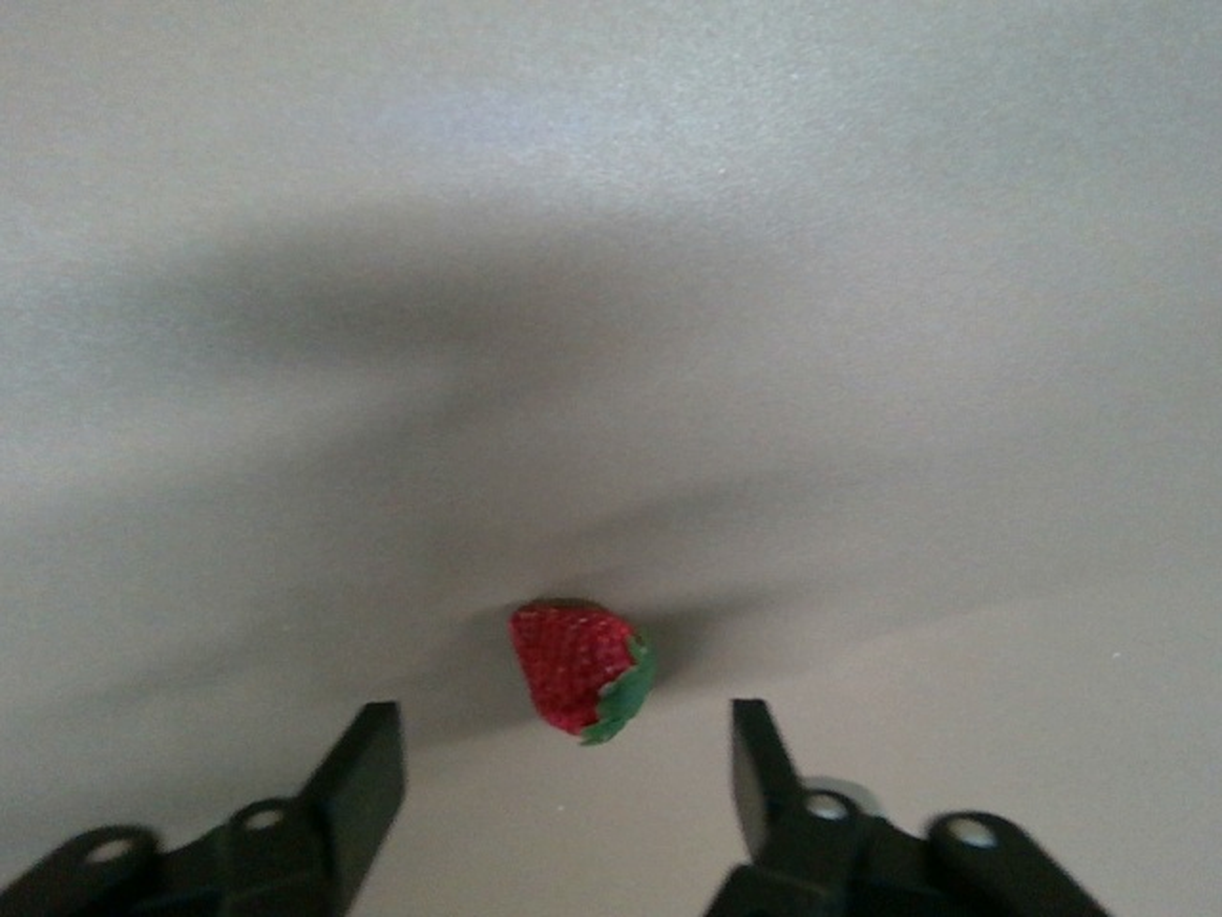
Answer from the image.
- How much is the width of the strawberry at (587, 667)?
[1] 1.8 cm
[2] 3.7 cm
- [2]
